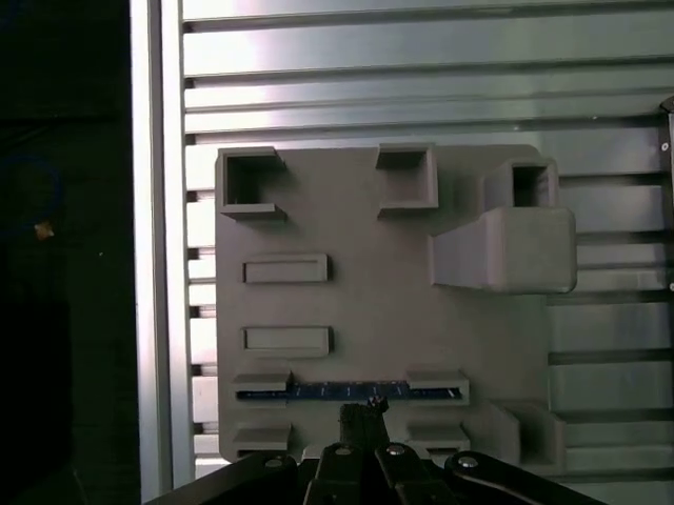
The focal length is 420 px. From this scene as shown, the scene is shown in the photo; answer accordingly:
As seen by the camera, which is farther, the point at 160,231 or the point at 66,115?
the point at 66,115

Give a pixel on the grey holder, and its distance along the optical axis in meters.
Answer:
(369,306), 0.275 meters

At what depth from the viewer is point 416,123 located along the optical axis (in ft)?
0.929

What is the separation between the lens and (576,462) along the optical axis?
27.6cm

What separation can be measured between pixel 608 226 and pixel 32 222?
1.325 meters

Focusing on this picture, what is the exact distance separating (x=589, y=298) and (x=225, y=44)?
304 mm

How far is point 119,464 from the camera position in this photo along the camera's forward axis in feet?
3.591

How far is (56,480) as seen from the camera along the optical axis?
109.4 cm

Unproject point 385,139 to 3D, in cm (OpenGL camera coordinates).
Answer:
(3.4, 8.1, -28.4)

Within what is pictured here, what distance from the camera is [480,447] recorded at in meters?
0.271

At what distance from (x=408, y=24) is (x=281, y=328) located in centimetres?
22.3

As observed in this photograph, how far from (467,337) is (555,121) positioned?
0.158 metres

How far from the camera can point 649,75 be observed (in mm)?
280

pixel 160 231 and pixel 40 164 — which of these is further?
pixel 40 164

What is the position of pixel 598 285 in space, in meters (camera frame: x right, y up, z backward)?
(0.177, -0.019, -0.278)

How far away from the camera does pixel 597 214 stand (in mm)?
279

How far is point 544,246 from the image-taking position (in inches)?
5.32

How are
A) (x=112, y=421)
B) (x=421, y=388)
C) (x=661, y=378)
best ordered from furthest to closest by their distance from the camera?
(x=112, y=421) > (x=661, y=378) > (x=421, y=388)
